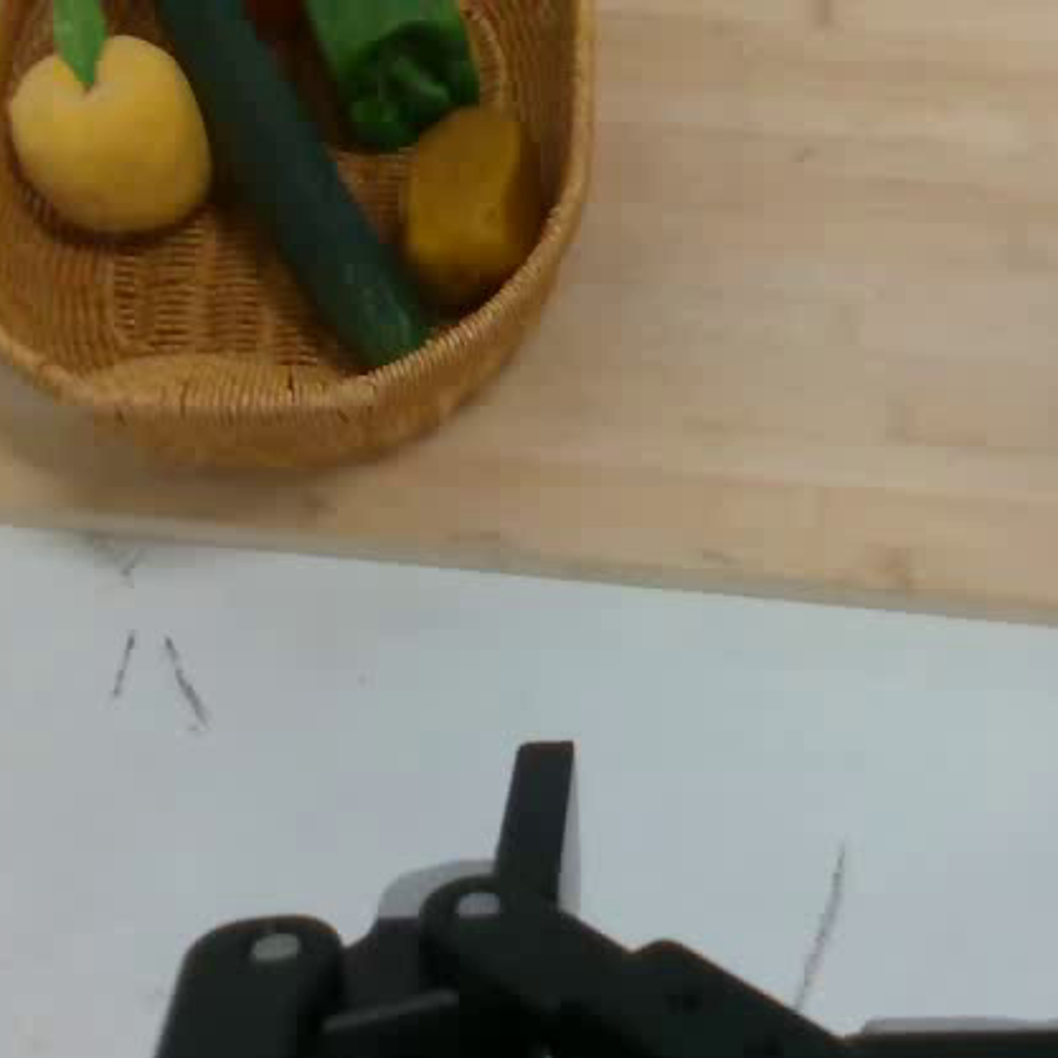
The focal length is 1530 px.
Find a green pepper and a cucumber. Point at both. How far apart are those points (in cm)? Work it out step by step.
Green pepper: pixel (399, 57), depth ≈ 67.3 cm
Cucumber: pixel (265, 138), depth ≈ 63.7 cm
Offset in the image plane ≈ 6.8 cm
Depth offset = 67.3 - 63.7 = 3.6 cm
Straight-line distance = √(offset in the image plane² + depth offset²) = √(6.8² + 3.6²) = 7.7 cm
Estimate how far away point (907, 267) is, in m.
0.69
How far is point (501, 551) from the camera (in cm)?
62.4
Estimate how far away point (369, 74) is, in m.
0.67
